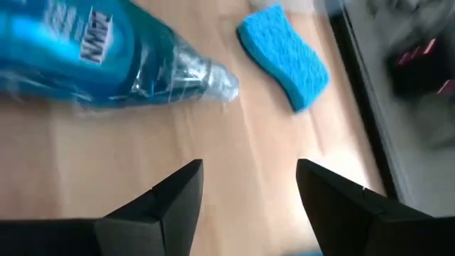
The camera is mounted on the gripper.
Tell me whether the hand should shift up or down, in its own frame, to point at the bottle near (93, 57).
Move the gripper up.
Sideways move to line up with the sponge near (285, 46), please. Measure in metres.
Should be 0.042 metres right.
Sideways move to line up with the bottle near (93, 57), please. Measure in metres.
Should be 0.080 metres left.
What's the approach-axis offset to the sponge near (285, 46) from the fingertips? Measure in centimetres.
About 14.9 centimetres.
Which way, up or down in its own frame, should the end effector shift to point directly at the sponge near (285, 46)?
It's up.
